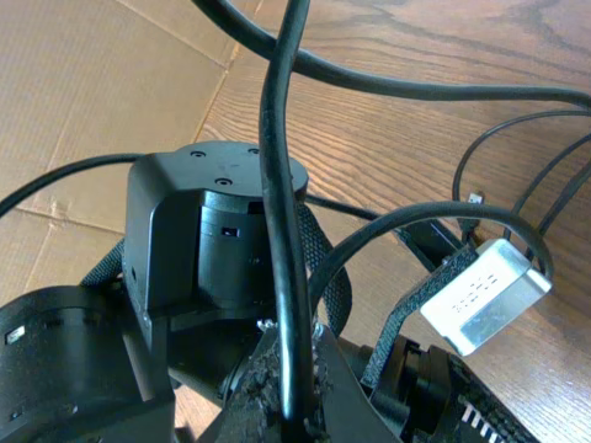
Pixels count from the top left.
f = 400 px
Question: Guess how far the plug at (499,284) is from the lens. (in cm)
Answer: About 14.4 centimeters.

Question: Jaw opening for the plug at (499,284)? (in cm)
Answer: Close to 2.3 centimeters.

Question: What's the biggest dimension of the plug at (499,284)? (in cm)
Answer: I'd say 4.1 centimeters.

